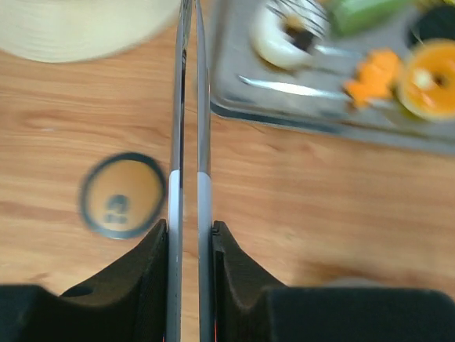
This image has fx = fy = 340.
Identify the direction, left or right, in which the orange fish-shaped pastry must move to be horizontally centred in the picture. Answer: left
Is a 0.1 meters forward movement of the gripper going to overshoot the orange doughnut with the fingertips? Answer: no
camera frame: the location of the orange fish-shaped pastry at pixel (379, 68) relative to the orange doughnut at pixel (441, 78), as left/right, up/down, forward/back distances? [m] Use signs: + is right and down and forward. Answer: [-0.049, -0.013, +0.014]
